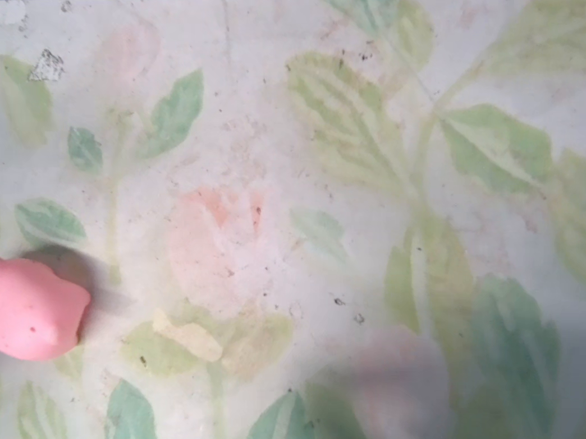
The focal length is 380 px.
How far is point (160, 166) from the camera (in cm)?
14.5
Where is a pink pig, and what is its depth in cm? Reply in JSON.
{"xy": [21, 309], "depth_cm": 12.5}
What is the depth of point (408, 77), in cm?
12.7
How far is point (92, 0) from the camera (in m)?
0.156
